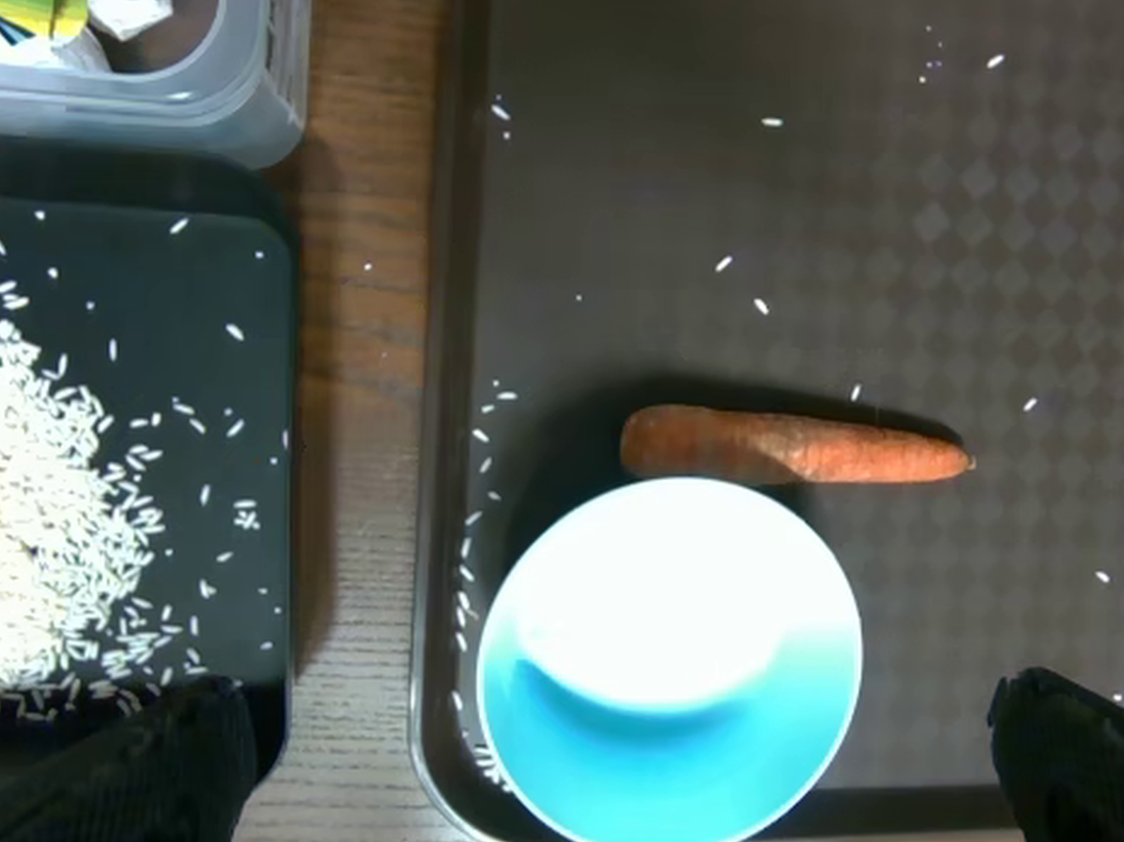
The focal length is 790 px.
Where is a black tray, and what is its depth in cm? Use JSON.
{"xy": [850, 208], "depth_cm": 28.3}
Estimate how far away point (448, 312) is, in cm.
26.3
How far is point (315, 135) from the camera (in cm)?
25.4
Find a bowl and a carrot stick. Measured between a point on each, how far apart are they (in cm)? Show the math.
Bowl: pixel (667, 668), depth ~ 28.4 cm
Carrot stick: pixel (684, 439), depth ~ 27.5 cm
Offset across the image ~ 8.2 cm
Depth offset = 28.4 - 27.5 = 0.9 cm
Total distance = sqrt(offset across the image**2 + depth offset**2) = sqrt(8.2**2 + 0.9**2) = 8.2 cm
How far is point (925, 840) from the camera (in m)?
0.307
